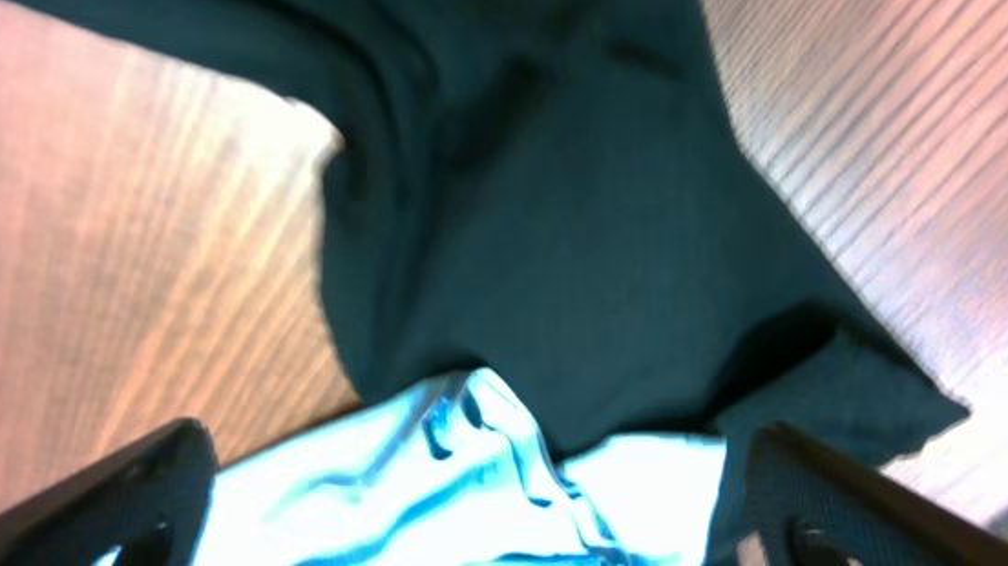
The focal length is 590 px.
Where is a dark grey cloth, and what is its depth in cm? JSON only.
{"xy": [567, 245], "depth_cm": 21.5}
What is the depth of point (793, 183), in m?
0.213
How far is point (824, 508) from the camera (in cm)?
7.4
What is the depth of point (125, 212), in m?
0.201
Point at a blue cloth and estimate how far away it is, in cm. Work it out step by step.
Position in the image: (420, 482)
Edges: (230, 467), (721, 465)
Size in pixels = √((721 - 230)² + (467 - 465)²) = 491 px
Physical size ≈ 22.3 cm
Distance from the camera = focal length × physical size / size in pixels = 590 × 22.3 / 491 = 26.8 cm
